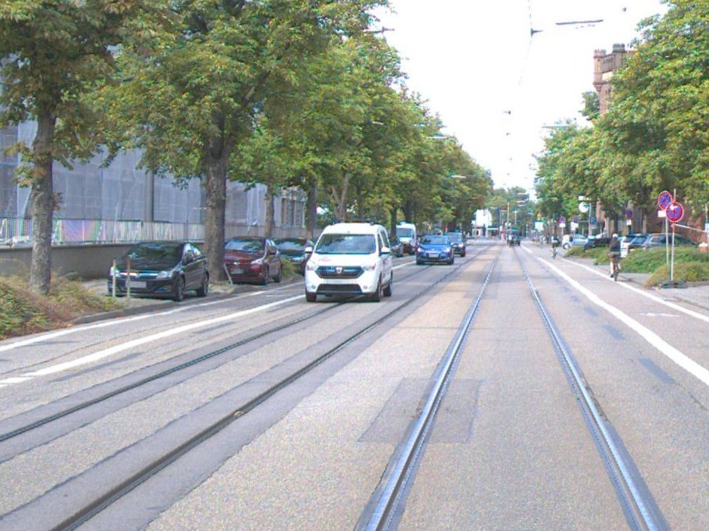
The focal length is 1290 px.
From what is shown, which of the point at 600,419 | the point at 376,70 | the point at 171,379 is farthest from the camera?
the point at 376,70

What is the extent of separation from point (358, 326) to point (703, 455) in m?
13.2

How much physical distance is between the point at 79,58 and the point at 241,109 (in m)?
13.6

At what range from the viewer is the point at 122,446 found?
9.51 m

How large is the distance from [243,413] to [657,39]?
3545cm

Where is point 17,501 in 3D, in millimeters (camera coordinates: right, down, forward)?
(-1909, 1285, 7720)

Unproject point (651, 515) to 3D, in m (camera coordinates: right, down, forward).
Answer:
(1.63, 1.32, 7.02)

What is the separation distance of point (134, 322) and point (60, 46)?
4.96 metres

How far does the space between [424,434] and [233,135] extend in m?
28.9

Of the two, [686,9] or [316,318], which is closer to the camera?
[316,318]

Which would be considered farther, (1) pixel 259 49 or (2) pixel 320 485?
(1) pixel 259 49

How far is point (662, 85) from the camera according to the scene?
42.8 metres

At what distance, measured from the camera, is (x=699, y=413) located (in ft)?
36.4

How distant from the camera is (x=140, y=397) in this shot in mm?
12387

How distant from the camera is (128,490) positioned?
813cm

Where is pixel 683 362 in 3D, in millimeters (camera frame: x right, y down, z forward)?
(4085, 1167, 15775)

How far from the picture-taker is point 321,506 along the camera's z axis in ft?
24.1

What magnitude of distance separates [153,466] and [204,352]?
831 cm

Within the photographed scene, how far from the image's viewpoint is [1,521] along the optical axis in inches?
284

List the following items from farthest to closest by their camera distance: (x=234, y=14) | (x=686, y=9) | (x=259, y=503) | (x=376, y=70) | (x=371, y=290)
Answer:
(x=376, y=70), (x=686, y=9), (x=234, y=14), (x=371, y=290), (x=259, y=503)

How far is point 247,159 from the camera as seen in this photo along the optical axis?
46.5 metres

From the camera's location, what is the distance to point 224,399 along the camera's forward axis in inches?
478

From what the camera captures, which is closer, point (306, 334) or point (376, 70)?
point (306, 334)
